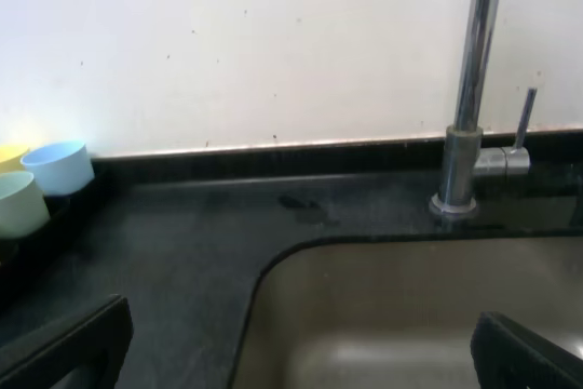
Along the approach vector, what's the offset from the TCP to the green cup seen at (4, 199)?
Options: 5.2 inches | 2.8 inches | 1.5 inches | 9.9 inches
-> 9.9 inches
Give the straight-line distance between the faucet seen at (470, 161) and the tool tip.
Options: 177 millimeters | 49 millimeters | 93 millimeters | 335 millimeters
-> 335 millimeters
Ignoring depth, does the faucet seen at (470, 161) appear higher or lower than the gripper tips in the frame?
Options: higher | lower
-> higher
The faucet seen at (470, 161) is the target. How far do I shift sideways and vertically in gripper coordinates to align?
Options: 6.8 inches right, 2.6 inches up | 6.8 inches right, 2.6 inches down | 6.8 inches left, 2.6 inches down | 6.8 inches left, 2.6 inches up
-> 6.8 inches right, 2.6 inches down
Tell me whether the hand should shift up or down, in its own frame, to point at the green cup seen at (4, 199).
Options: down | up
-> down
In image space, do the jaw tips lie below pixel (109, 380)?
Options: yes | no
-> no
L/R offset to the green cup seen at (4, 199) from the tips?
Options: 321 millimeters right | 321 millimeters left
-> 321 millimeters left
